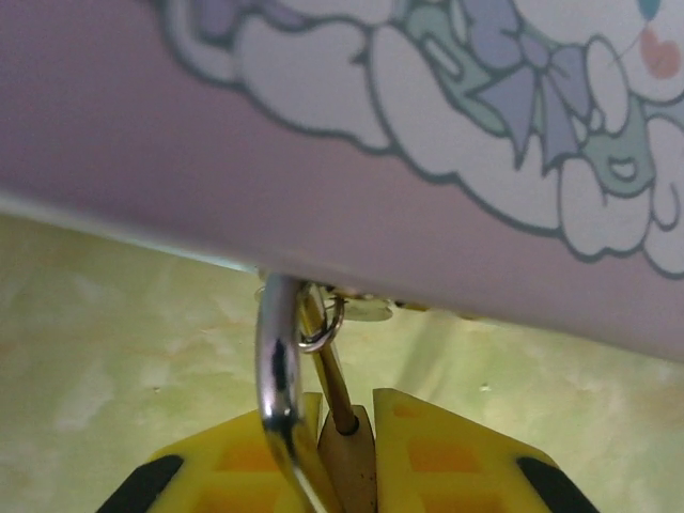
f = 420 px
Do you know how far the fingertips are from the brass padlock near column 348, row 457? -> 2.3 centimeters in a straight line.
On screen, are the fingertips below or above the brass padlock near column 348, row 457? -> The fingertips appear above the brass padlock near column 348, row 457 in the camera image.
